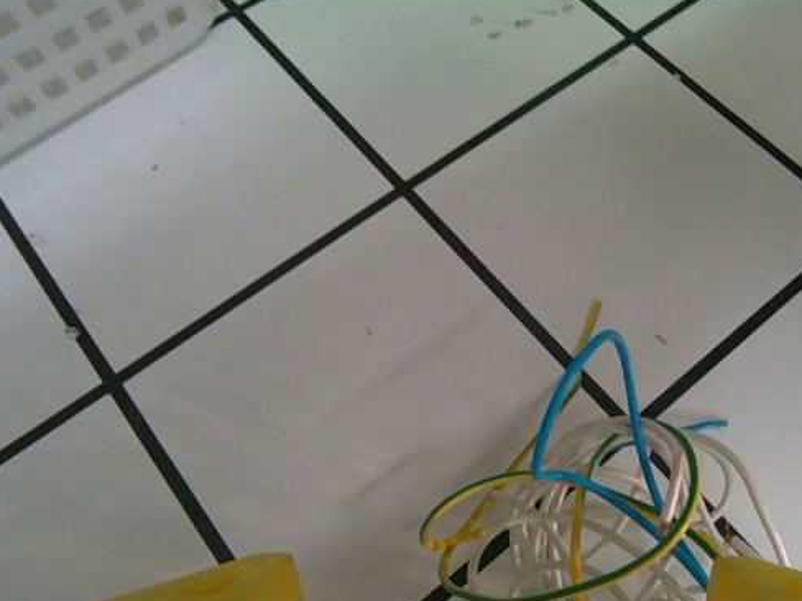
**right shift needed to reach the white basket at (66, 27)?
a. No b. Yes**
a

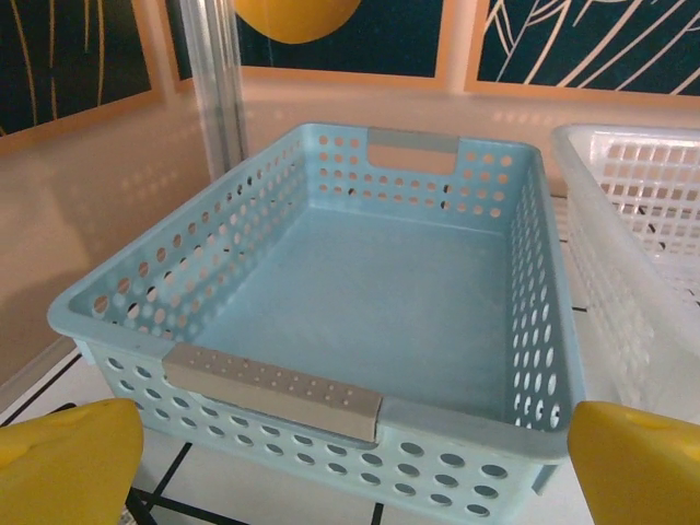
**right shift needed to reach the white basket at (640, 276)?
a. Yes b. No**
a

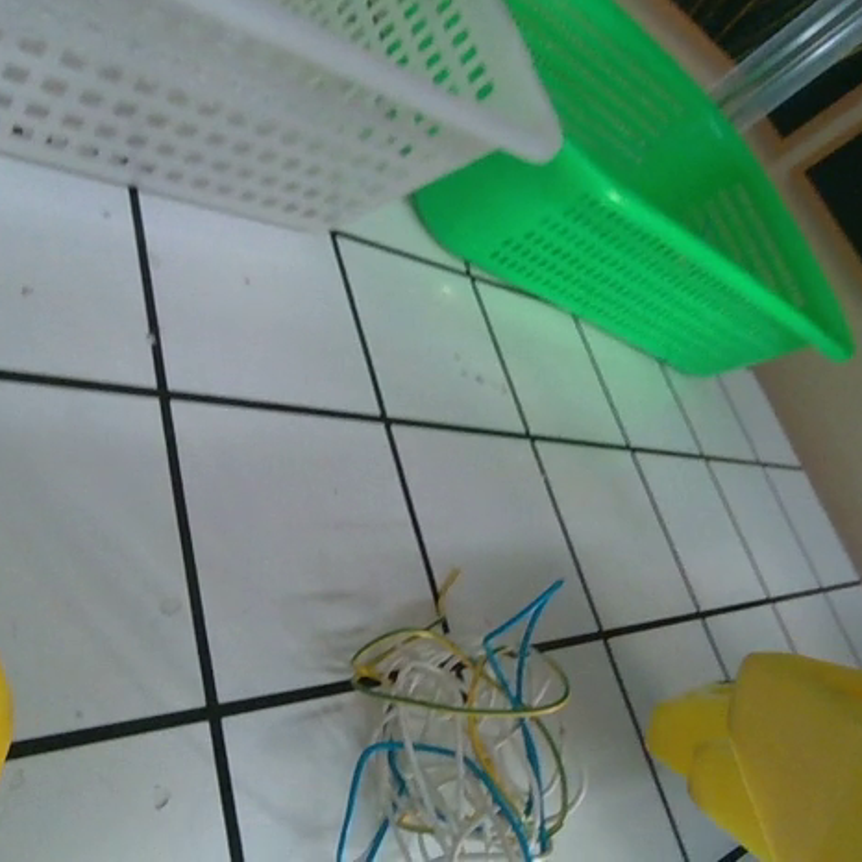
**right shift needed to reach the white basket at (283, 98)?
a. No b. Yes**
a

